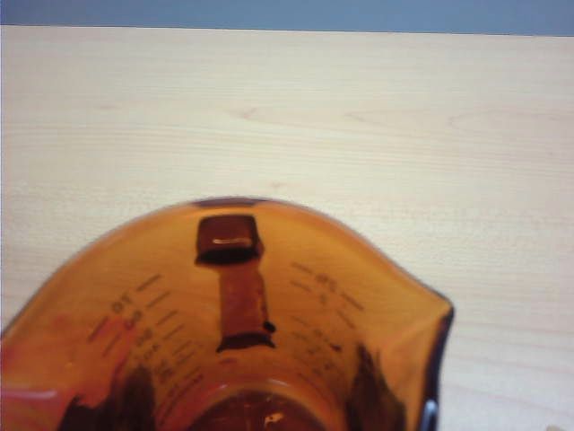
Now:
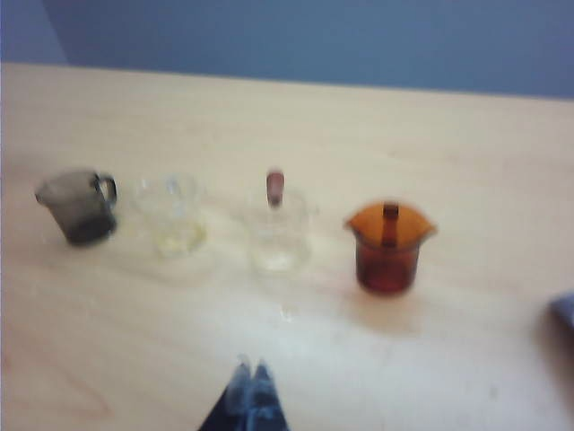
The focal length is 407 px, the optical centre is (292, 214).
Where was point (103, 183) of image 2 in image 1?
out of view
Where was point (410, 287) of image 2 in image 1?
out of view
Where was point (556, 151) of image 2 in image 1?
[515, 100]
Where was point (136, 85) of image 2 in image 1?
out of view
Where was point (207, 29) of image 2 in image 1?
out of view
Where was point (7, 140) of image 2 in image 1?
out of view
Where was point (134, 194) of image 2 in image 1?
out of view
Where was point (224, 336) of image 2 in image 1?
out of view
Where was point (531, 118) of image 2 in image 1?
[455, 63]
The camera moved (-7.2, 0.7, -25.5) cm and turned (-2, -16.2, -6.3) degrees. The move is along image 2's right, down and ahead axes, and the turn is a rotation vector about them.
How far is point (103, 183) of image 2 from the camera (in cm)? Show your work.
Match in image 1: out of view, so can't triangulate
Estimated depth ≈ 43.3 cm
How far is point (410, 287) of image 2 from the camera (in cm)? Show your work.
Match in image 1: out of view, so can't triangulate
Estimated depth ≈ 34.6 cm
